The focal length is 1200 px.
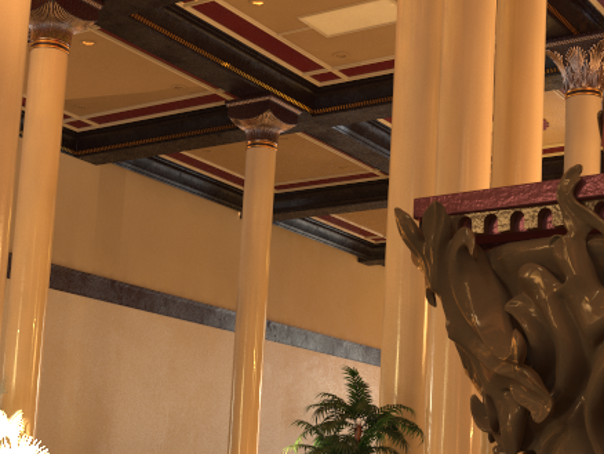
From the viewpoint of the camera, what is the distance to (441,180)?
7.67 metres

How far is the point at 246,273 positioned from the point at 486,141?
6.43 metres

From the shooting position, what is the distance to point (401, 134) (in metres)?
8.90

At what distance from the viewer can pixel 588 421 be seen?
2.68 ft

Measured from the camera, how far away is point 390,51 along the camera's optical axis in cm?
1344

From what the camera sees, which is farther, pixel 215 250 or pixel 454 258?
pixel 215 250

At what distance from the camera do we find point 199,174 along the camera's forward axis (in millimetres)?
18497

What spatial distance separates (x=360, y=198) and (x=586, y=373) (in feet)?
58.6

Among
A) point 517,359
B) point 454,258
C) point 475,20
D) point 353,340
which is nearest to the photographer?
point 517,359

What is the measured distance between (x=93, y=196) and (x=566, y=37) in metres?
7.70

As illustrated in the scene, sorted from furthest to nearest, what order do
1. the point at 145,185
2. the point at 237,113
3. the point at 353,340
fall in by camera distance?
the point at 353,340, the point at 145,185, the point at 237,113

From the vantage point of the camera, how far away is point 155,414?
1781cm

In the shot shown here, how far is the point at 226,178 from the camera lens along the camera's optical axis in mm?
18795

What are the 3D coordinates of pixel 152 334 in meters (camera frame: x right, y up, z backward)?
(-2.19, -1.62, -17.94)

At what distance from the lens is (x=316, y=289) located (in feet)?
71.5

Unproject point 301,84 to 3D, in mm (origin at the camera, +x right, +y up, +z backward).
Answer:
(-5, 1658, -14405)

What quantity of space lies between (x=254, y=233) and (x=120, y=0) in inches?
132

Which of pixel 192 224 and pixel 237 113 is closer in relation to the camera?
pixel 237 113

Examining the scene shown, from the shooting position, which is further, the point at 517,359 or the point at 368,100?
the point at 368,100

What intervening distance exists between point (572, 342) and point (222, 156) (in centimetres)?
1690

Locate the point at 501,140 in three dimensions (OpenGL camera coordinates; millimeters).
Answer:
(1395, 596, -8427)

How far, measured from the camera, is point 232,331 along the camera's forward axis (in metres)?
19.6

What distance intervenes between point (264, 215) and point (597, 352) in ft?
43.1
